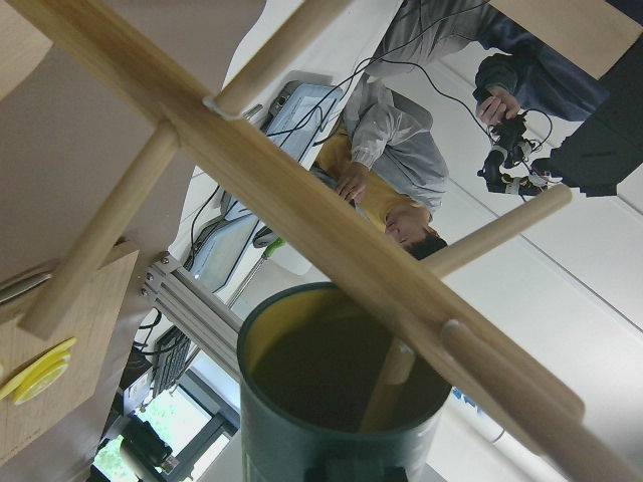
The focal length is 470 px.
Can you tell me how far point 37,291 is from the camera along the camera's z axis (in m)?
0.39

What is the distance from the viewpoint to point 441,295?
0.494 feet

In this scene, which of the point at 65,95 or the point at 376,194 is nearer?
the point at 65,95

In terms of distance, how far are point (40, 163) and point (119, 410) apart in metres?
1.01

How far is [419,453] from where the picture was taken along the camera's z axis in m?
0.15

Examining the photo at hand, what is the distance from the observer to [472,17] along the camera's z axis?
1.15 m

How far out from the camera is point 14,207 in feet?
1.02

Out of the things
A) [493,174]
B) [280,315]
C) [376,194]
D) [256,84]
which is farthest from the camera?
[376,194]

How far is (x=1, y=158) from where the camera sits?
27.6cm

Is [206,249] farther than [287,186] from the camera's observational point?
Yes

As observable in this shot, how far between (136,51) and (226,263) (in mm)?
983

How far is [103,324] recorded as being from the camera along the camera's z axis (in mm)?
527

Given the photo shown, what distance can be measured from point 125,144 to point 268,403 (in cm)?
29.0

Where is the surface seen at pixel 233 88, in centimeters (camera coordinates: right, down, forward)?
(-2.9, -5.2, 15.5)

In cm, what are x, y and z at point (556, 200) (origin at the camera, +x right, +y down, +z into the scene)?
(9.5, -1.8, 19.0)

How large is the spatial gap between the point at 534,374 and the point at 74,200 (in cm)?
34.4

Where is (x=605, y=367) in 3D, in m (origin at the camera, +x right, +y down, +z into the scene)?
(1.482, 0.645, 2.436)

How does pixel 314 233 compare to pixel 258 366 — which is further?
pixel 258 366

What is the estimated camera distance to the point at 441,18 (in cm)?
109.1

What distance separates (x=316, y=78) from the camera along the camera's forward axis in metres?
0.88

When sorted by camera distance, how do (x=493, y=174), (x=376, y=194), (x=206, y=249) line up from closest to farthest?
(x=206, y=249), (x=493, y=174), (x=376, y=194)

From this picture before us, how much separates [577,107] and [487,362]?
1233mm

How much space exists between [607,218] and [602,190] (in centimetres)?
151.0
